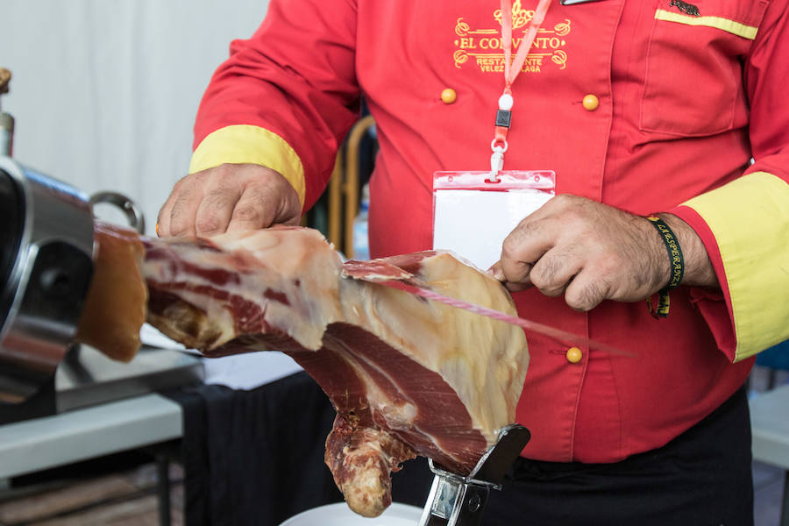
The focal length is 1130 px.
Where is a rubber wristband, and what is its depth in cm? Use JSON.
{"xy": [675, 267], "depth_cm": 102.1}
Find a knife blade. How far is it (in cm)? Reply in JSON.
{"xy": [425, 293], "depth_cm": 88.0}
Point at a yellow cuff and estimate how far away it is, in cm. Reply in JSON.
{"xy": [250, 152], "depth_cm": 112.6}
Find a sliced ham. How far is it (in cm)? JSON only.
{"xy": [352, 343], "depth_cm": 92.3}
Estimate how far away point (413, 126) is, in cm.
118.9
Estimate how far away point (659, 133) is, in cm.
111.3
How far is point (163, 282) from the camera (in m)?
0.78
